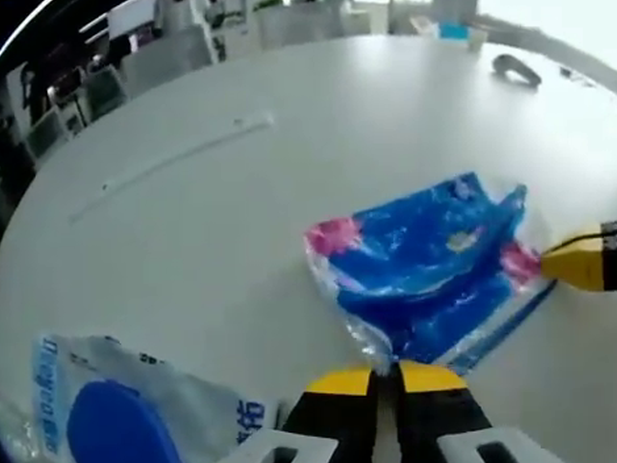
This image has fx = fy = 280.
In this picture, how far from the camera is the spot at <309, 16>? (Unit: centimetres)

110.8 cm.

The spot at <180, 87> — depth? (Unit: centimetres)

57.8 cm.

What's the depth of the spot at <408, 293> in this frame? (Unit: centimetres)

12.4 cm.

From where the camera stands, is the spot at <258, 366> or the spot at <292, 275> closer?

The spot at <258, 366>.

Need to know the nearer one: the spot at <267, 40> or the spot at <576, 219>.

The spot at <576, 219>.

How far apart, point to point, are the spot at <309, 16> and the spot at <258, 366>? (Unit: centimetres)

150.4 cm.

